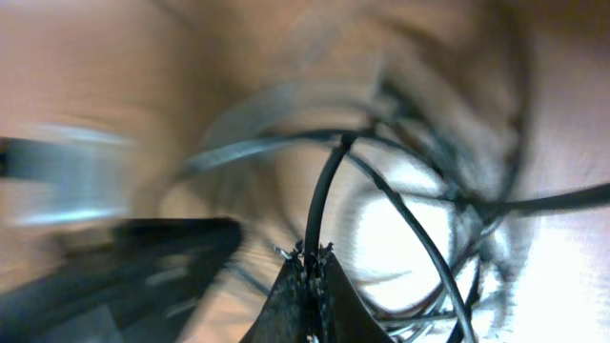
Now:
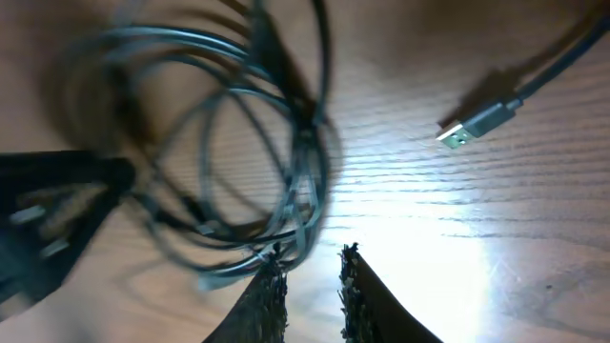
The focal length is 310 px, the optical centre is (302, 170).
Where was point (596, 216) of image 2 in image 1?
out of view
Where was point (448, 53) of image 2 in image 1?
out of view
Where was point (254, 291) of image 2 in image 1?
on the gripper
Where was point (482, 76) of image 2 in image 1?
out of view
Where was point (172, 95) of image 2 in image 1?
[298, 160]
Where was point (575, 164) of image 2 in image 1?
out of view
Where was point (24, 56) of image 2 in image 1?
[153, 105]
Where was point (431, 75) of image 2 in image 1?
out of view
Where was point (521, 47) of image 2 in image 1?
out of view
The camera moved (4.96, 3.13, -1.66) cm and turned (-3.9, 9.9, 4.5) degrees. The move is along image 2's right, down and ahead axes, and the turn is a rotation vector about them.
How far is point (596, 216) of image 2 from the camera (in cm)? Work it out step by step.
In image 1: out of view, so can't triangulate
Depth ~ 14.0 cm
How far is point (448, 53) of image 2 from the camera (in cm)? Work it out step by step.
In image 1: out of view, so can't triangulate
Depth ~ 13.8 cm
